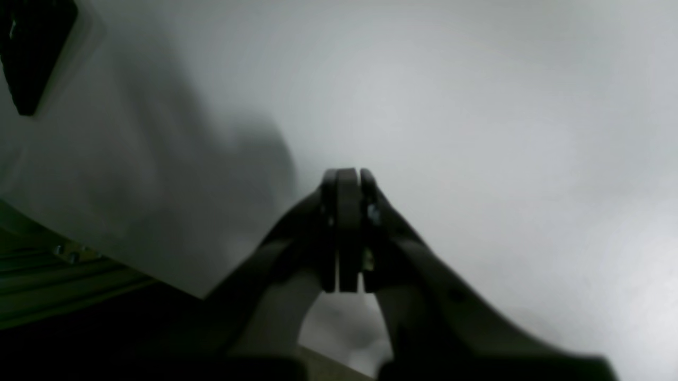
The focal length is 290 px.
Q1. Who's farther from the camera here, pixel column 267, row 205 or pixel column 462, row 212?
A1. pixel column 267, row 205

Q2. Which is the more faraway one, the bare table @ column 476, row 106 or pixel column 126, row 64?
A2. pixel column 126, row 64

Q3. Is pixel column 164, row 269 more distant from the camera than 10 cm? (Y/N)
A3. Y

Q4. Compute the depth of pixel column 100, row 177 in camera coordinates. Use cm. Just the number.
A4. 28.0

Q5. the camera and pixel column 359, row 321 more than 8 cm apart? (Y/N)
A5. Y

